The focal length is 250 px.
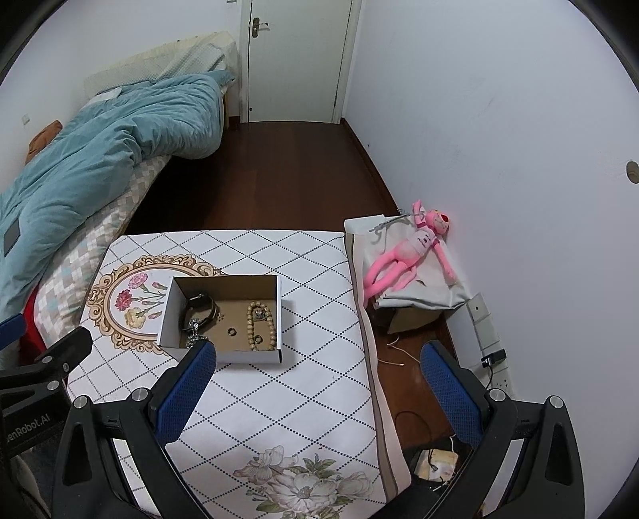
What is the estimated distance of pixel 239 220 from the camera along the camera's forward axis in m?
1.132

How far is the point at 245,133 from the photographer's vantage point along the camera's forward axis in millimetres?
1740

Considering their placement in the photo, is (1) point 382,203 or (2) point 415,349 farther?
(1) point 382,203

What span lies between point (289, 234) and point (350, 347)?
0.867 feet

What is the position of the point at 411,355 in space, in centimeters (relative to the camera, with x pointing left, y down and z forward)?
(-34.6, 30.8, 82.2)

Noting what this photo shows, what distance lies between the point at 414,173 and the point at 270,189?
0.760 metres

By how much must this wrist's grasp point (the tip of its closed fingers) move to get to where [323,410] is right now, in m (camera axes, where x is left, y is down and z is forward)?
(-0.008, 0.166, 0.191)

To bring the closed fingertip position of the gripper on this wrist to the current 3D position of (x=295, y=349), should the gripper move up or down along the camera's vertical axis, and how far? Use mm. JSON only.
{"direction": "down", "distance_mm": 85}

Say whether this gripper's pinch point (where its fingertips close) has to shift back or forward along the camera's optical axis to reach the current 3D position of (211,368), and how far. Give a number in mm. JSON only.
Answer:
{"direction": "back", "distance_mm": 30}

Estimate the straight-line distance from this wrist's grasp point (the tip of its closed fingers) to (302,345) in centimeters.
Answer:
26.3

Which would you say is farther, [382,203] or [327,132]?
[327,132]

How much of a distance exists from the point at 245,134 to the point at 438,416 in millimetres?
2175

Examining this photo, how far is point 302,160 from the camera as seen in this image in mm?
1514

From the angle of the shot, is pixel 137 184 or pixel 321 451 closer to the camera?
pixel 321 451

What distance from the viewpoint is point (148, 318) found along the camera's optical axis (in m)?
0.364

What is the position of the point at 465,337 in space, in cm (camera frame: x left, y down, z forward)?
(-50.6, 22.5, 71.2)

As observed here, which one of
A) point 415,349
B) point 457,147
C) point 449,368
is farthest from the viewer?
point 415,349

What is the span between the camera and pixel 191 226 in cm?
107.8

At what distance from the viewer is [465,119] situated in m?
0.587

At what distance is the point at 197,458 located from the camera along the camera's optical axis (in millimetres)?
248

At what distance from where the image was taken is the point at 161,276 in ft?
1.373

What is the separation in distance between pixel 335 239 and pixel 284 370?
0.288 metres

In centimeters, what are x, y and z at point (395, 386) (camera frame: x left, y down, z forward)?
(-26.7, 39.3, 75.2)

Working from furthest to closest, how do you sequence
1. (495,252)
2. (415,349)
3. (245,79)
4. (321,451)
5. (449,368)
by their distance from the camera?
(245,79)
(415,349)
(495,252)
(321,451)
(449,368)

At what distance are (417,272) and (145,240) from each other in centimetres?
82.4

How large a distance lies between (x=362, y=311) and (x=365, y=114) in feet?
5.079

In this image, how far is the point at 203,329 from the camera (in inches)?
14.54
